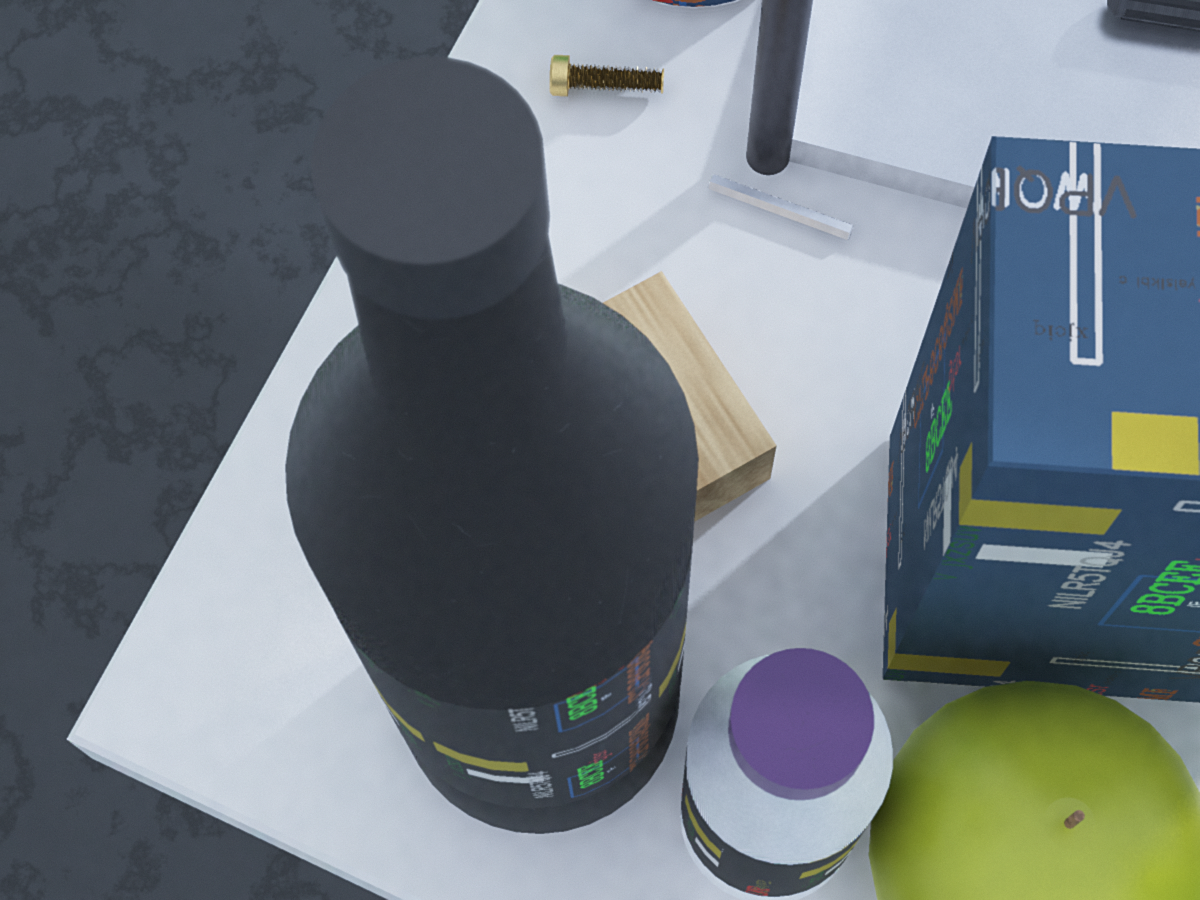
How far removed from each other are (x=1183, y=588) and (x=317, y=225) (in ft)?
3.183

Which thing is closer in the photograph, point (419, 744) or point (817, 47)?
point (419, 744)

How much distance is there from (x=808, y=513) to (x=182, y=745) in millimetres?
184

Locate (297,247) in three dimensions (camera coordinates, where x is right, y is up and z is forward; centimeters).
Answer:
(-20.5, 13.7, 132.4)

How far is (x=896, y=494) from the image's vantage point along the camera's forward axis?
527 mm

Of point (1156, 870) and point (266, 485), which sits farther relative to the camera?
point (266, 485)

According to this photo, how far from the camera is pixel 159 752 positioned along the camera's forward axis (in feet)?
1.737

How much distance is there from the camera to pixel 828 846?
0.433 meters

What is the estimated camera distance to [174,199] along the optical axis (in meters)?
1.338

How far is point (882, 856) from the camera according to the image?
469 millimetres

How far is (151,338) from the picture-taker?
4.274 feet

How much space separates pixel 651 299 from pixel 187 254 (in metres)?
0.839

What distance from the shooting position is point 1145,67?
581 millimetres

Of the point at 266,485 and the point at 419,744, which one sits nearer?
the point at 419,744

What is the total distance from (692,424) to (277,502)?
223mm

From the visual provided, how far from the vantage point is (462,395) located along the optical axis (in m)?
0.287

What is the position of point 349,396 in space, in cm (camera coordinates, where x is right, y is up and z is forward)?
(-4.1, 0.9, 32.0)
